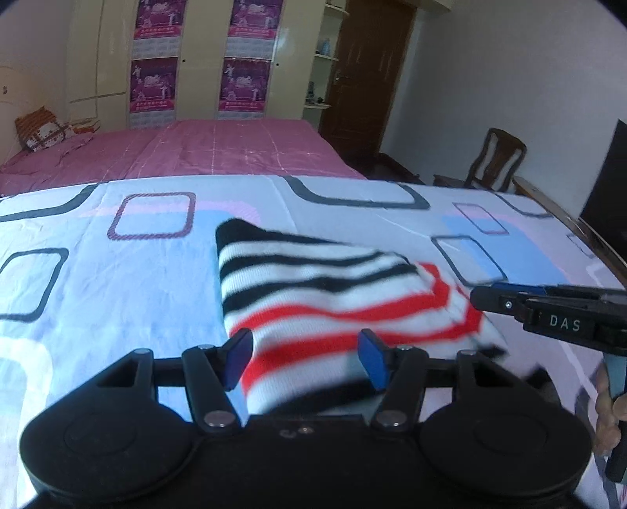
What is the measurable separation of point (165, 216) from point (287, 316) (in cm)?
23.4

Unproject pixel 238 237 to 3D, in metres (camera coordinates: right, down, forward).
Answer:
(-0.059, -0.024, 0.249)

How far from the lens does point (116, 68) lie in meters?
1.479

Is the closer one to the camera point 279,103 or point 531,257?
point 531,257

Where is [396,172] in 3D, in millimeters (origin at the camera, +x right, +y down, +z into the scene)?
(992, -1034, 3015)

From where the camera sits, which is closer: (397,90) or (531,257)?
(531,257)

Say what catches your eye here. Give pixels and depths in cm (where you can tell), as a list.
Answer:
- cushion (43, 131)
- dark screen (604, 188)
- pink bed (196, 153): 110.7 cm
- small knit garment (333, 298): 21.3 cm
- patterned sheet (118, 282): 22.9 cm
- wooden chair (498, 161): 183.2 cm

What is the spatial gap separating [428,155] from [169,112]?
2451 millimetres

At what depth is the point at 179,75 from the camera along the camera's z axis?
1738 millimetres

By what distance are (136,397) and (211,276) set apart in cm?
20.5

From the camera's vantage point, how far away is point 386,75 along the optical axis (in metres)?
2.661

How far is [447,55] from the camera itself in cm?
207.6

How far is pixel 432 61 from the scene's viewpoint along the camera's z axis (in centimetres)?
229.8

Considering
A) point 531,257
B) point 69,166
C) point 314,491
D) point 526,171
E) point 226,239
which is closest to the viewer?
point 314,491

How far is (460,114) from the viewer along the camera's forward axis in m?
2.145

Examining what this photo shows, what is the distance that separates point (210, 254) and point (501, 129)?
2.479 meters

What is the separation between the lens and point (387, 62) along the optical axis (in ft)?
8.355

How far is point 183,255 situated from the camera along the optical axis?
10.77 inches
